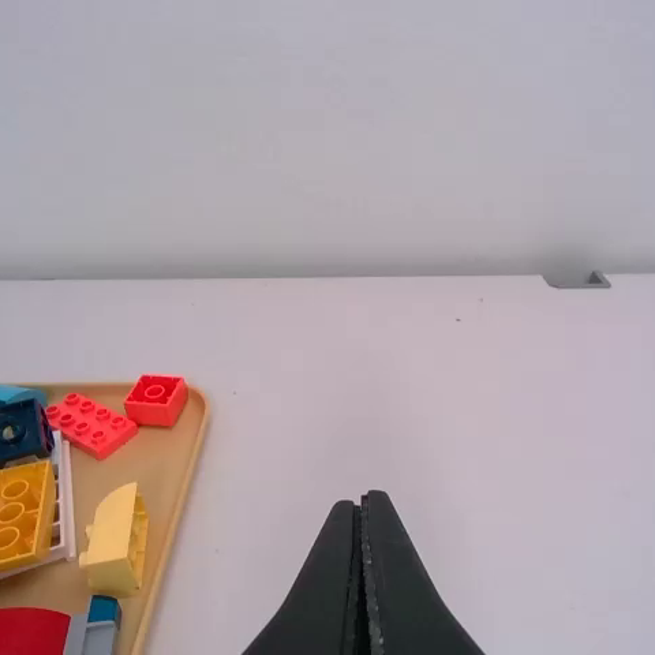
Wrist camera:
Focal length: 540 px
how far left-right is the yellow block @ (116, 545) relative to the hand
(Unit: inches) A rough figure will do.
Something like 5 in to the left.
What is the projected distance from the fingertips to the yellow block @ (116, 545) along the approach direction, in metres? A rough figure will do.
0.12 m from the fingertips.
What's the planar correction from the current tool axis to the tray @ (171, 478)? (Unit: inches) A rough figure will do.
Move 5 in to the left and 6 in down.
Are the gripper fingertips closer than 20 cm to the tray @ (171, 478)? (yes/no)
No.
